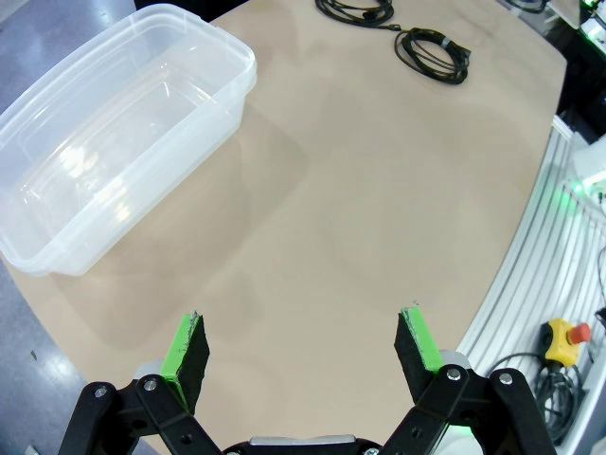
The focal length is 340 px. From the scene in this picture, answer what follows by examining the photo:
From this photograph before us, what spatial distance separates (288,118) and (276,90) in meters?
0.053

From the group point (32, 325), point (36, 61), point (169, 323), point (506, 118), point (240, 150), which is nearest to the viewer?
point (169, 323)

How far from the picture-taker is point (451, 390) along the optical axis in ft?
0.272

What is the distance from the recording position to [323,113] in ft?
1.510

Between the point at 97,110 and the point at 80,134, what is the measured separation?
41mm

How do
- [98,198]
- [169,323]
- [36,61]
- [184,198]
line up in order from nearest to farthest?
[98,198] < [169,323] < [184,198] < [36,61]

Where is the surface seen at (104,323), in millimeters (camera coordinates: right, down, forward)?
(-222, 102, 333)

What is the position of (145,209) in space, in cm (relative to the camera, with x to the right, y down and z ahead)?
(-18.3, -2.8, 37.2)

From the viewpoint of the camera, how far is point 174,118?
0.421m

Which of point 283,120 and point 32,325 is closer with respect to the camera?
point 283,120

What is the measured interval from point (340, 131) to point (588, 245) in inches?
27.76

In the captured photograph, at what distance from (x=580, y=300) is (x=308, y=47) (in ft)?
2.558

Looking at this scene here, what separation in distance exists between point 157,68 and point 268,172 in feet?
0.806

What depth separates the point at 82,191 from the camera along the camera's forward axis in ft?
1.221

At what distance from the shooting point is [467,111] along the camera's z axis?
50.6 centimetres

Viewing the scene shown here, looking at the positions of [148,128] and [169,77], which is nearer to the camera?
[148,128]

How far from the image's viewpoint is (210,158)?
416 mm

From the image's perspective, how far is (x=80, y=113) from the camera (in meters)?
0.383

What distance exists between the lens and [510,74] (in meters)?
0.571

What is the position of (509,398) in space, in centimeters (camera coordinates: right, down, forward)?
(5.6, 4.5, 7.3)

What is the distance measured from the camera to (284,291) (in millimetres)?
374

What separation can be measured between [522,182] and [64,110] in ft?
2.254
